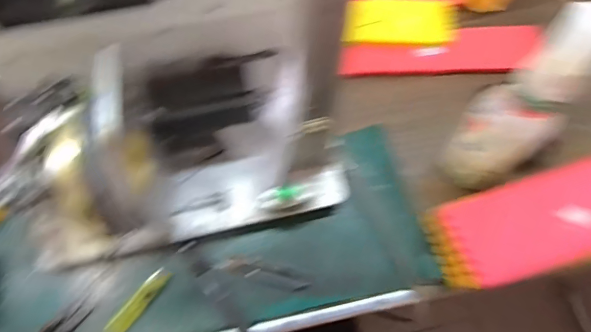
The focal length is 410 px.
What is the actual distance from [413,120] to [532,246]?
216 mm

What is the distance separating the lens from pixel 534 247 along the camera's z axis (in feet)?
1.30

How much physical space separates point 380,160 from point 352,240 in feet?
0.35

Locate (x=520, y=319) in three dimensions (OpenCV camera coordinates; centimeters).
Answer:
(56.3, 38.4, 107.4)

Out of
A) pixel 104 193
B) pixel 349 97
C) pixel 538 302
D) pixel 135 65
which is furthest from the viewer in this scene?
pixel 538 302

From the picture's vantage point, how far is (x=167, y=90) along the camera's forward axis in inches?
16.08

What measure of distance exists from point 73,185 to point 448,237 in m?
0.34

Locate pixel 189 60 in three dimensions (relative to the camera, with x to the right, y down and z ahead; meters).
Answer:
(-0.114, -0.114, 0.430)

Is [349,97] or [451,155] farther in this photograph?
[349,97]

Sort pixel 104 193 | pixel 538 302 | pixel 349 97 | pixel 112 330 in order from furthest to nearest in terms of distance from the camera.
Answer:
pixel 538 302, pixel 349 97, pixel 112 330, pixel 104 193

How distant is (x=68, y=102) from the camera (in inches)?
13.43

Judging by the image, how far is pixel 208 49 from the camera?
441 mm

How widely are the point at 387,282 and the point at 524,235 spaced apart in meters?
0.14

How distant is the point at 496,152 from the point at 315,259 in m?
0.22

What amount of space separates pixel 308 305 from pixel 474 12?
486 millimetres

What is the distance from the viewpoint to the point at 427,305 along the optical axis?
1.08 meters

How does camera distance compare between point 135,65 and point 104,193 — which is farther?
point 135,65

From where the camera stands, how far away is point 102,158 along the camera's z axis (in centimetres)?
29.9

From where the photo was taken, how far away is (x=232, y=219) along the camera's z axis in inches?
18.81

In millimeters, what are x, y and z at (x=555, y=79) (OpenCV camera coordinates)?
(215, -72, 347)

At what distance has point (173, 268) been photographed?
0.46 metres

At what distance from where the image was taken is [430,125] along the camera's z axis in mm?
547

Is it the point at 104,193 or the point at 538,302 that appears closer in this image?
the point at 104,193
